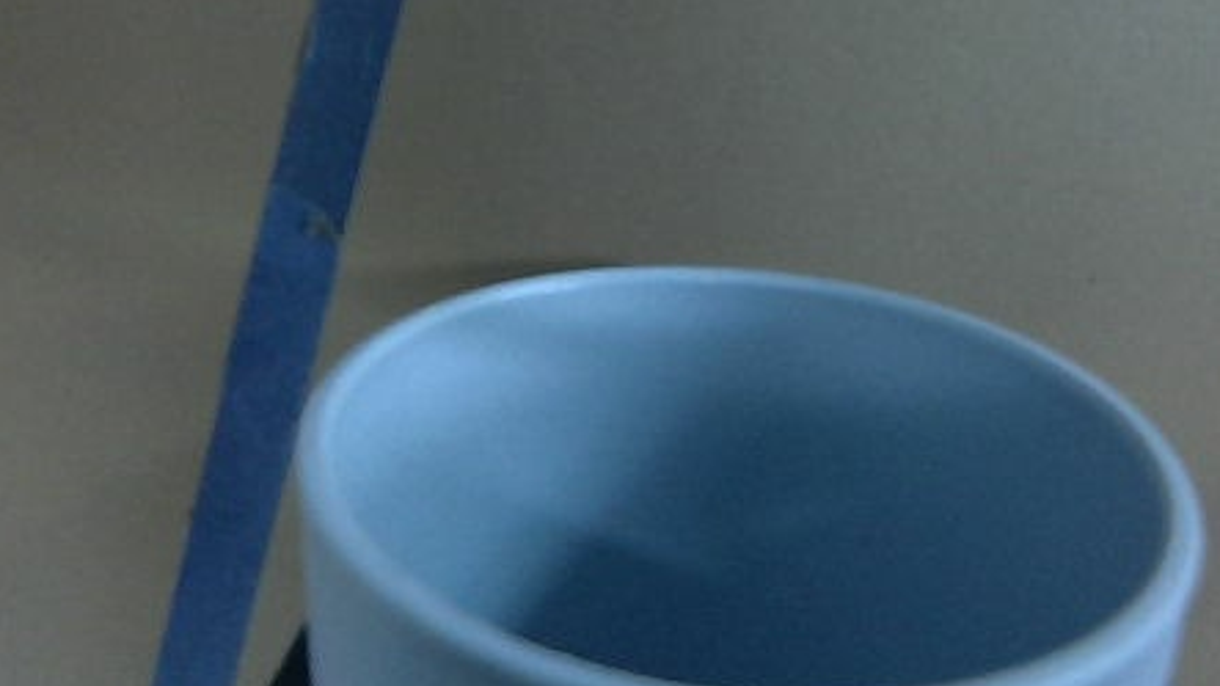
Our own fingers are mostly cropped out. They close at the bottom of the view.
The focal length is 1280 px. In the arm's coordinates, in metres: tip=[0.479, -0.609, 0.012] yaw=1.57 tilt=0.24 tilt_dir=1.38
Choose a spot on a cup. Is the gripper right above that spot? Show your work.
Cup: at (703, 560)
Going straight down, the gripper lands at: (680, 640)
Error right in the image: about 0.004 m
Error up in the image: about 0.010 m
Image right, in the arm's axes = (cos(yaw), sin(yaw)) = (cos(1.57), sin(1.57)) = (0.001, 1.000)
Image up, in the arm's axes = (-sin(yaw), cos(yaw)) = (-1.000, 0.001)
Move = error right * image right + error up * image up = 0.004 * (0.001, 1.000) + 0.010 * (-1.000, 0.001) = (-0.010, 0.004) m
New position = tip + move = (0.479, -0.609) + (-0.010, 0.004) = (0.469, -0.605) m
Length of the move = sqrt((-0.010)^2 + 0.004^2) = 0.011 m
Lined up (within 0.02 m)? 0.011 < 0.02, so yes
